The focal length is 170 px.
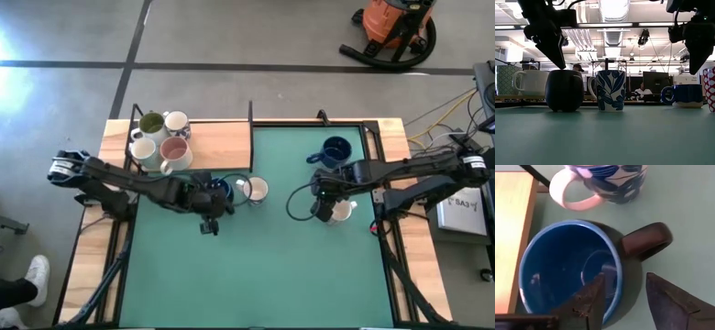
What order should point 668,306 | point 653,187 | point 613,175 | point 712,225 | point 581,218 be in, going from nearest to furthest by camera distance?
point 668,306
point 613,175
point 712,225
point 653,187
point 581,218

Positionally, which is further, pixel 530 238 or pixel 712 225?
pixel 530 238

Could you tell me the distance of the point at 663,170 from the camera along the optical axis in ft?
0.71

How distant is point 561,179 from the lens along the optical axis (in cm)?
14.9

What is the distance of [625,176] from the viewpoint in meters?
0.15

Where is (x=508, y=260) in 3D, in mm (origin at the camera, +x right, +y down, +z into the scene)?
(-125, 17, 218)

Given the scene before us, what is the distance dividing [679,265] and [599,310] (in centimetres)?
15.2

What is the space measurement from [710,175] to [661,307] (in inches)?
7.75

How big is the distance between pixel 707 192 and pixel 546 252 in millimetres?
196

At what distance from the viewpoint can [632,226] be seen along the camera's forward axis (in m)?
0.22

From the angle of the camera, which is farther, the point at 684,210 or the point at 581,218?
the point at 581,218

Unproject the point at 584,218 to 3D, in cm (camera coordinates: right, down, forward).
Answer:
(-3.0, -4.2, 24.3)

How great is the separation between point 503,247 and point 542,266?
0.10m

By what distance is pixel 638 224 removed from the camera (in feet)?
0.72

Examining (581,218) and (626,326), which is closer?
(626,326)

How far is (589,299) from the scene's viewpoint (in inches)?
2.69

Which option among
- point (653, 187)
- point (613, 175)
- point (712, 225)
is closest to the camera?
point (613, 175)

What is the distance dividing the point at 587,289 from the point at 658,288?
0.115ft

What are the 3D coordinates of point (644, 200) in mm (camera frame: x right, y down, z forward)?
(53, -62, 220)

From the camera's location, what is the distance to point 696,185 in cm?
20.3

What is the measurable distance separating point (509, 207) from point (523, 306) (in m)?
0.14

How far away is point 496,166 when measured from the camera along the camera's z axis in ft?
1.00

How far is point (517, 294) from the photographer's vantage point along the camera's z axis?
221mm
